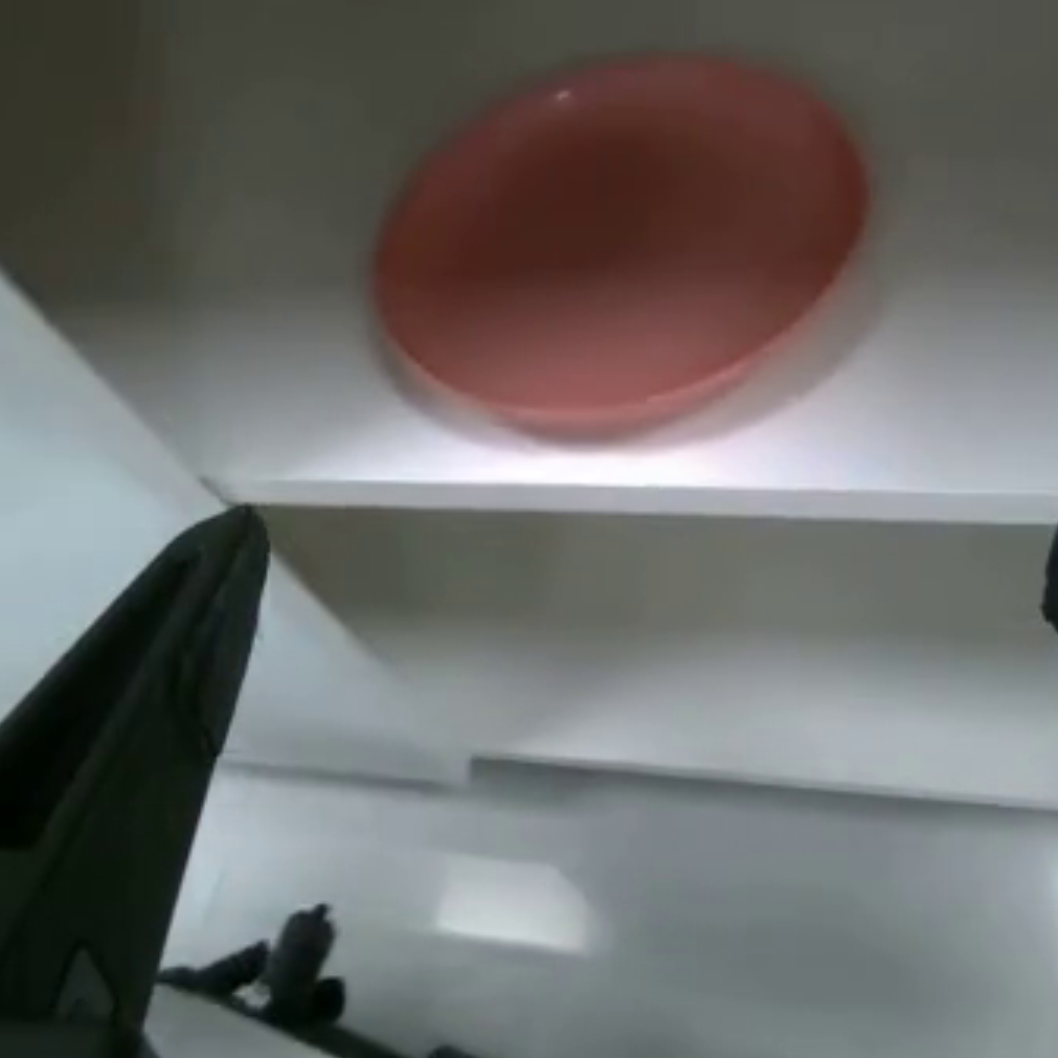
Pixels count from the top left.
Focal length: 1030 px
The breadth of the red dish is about 0.154 m.
